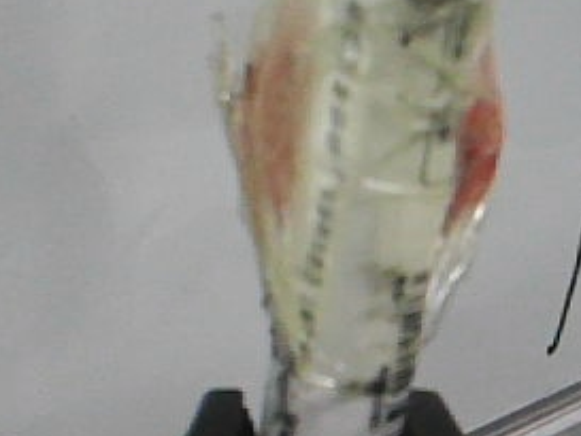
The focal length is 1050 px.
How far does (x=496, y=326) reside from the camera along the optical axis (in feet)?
0.786

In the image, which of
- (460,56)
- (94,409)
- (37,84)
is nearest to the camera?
(460,56)

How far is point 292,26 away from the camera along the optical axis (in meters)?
0.098

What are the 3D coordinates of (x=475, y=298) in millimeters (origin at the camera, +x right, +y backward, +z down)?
(41, -231, 18)

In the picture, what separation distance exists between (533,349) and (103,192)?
4.96 inches

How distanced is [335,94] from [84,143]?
7.7 cm

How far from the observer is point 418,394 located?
112mm

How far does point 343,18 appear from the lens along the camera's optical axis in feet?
0.303

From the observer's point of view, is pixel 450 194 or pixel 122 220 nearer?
pixel 450 194

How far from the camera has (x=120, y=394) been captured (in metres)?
0.190

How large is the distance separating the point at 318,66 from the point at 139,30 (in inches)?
2.79

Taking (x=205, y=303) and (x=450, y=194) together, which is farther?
(x=205, y=303)

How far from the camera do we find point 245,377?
0.670ft

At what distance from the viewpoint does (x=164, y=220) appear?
0.177m

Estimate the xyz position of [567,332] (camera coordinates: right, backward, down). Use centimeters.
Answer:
(6.8, -25.6, 2.8)

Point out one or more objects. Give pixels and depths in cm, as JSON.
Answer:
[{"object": "marker pen", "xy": [377, 126], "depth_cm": 9.5}]

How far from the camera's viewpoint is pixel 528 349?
25.0 cm

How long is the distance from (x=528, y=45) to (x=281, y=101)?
11.8 cm
